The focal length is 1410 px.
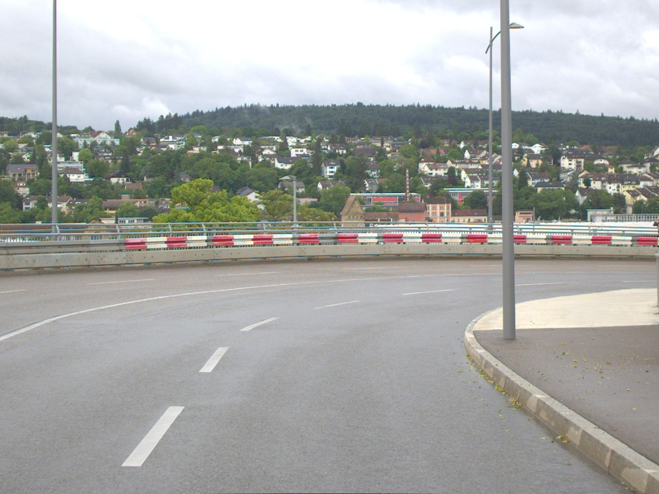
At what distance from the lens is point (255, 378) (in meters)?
14.8

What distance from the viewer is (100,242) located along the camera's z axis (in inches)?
1511

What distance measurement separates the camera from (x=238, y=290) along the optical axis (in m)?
31.4

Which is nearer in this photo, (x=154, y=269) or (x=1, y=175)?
(x=154, y=269)

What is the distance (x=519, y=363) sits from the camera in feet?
50.8

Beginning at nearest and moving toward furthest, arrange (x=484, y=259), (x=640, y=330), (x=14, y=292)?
(x=640, y=330) < (x=14, y=292) < (x=484, y=259)

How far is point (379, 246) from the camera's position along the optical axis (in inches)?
1909

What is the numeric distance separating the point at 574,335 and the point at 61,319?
8.02 meters

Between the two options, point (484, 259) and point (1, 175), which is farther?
point (1, 175)

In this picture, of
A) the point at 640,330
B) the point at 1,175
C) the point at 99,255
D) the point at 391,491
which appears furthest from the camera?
the point at 1,175

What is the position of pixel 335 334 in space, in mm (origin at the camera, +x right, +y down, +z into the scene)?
(89, 1283, 20868)

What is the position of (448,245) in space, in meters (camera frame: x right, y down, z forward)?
(4.27, -0.04, 50.57)

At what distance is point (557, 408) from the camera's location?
11.5m

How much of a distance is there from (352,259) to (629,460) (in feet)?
126

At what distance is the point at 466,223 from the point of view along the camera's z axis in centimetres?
5145

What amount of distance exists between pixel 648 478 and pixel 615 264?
43.0 metres

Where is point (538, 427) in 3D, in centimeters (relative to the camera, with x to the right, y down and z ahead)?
(169, 145, 1144)

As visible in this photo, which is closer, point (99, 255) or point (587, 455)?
point (587, 455)

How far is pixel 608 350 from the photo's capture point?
16745 millimetres

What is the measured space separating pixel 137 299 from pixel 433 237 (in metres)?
24.1

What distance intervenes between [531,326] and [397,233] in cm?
2733

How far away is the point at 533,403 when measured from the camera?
503 inches

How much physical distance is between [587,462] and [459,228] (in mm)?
41253
